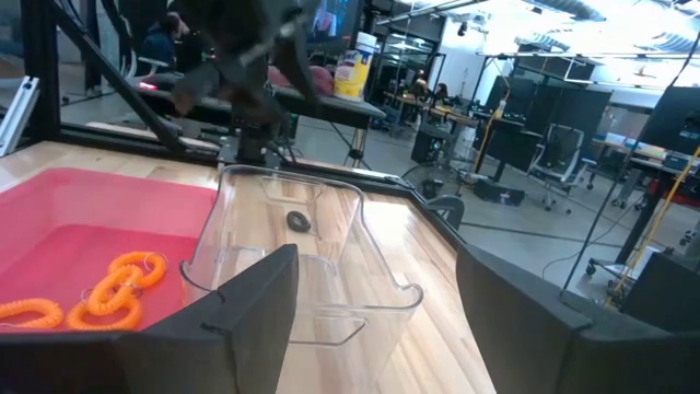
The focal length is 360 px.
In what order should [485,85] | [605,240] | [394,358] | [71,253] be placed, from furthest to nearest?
1. [485,85]
2. [605,240]
3. [71,253]
4. [394,358]

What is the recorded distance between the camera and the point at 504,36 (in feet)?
16.180

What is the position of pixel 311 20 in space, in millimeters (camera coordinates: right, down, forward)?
(-38, -192, 378)

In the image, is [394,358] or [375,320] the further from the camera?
[394,358]

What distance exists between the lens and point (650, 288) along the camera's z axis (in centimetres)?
154.1

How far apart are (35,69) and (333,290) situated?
2.055ft

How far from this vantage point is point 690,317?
1.320m

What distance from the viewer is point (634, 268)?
2477 millimetres

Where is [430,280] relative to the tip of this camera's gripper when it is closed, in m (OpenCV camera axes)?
(0.107, 0.096, 0.385)

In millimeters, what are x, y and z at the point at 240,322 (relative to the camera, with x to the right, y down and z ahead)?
(-19, 22, 62)

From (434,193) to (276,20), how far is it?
275.7 cm

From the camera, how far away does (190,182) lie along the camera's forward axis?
2.020 ft

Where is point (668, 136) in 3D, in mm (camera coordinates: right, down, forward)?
(2330, -452, 2527)

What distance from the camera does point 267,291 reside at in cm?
7.5

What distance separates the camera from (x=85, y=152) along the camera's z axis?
62.6cm

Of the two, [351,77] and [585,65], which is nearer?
[351,77]

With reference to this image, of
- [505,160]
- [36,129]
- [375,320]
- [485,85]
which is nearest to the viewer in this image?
[375,320]

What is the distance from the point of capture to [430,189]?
298.8 centimetres

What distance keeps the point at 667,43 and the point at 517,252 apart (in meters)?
3.748

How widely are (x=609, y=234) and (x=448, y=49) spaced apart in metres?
3.181

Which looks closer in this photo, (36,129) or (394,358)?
(394,358)

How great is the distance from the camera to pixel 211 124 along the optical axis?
3.384 feet

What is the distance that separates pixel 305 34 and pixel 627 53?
5.616 metres

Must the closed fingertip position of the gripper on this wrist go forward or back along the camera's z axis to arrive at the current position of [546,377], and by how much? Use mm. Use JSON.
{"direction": "back", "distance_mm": 43}

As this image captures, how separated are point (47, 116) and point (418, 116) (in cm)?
483.3

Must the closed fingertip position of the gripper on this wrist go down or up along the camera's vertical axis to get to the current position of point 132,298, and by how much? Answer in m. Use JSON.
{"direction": "down", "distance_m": 0.070}

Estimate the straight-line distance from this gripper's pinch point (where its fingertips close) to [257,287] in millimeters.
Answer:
45
